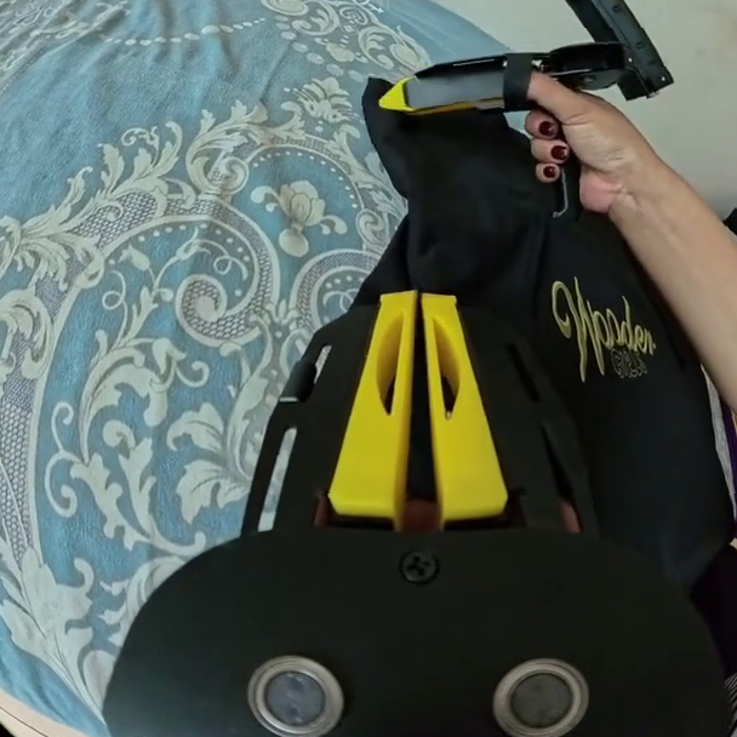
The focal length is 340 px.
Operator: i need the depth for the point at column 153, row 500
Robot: approximately 0.150 m
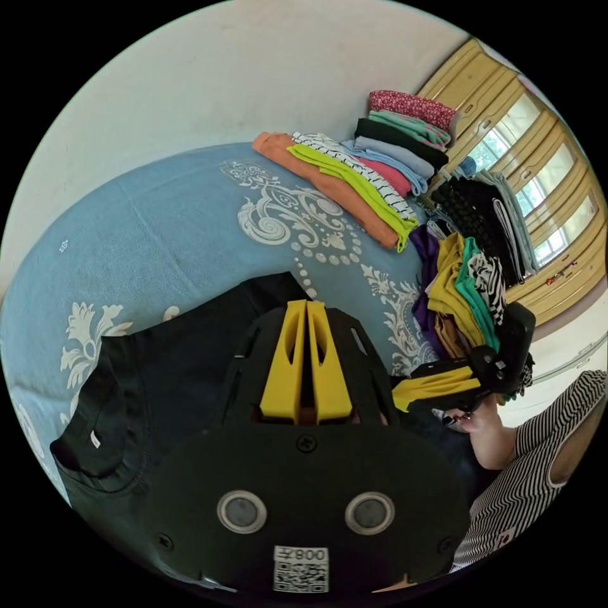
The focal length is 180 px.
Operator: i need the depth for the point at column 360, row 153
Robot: approximately 0.570 m
